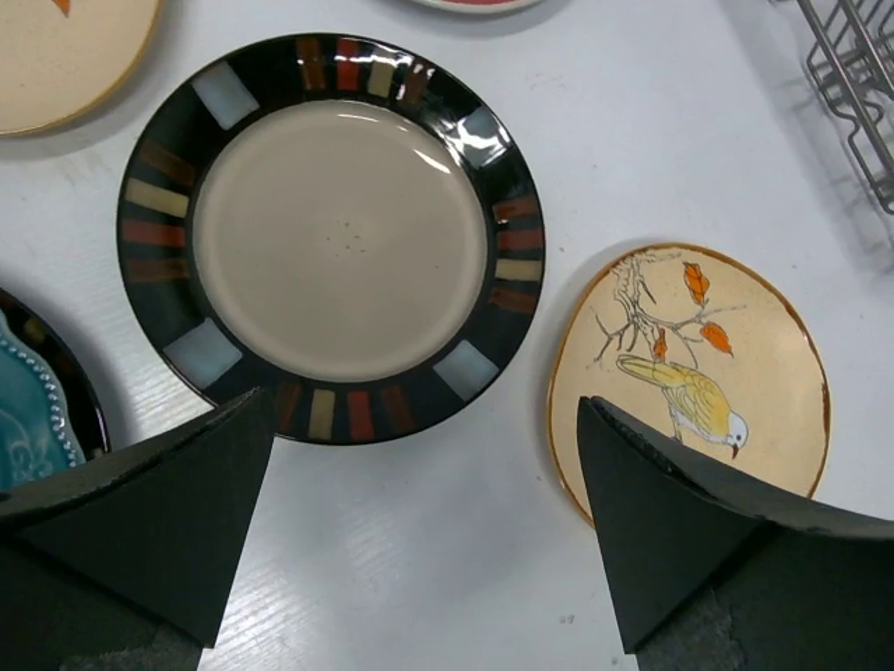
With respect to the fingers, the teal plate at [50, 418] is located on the left.
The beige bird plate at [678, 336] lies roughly 10.3 inches from the fingertips.
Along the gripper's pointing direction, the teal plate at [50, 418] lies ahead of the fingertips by 1.7 inches.
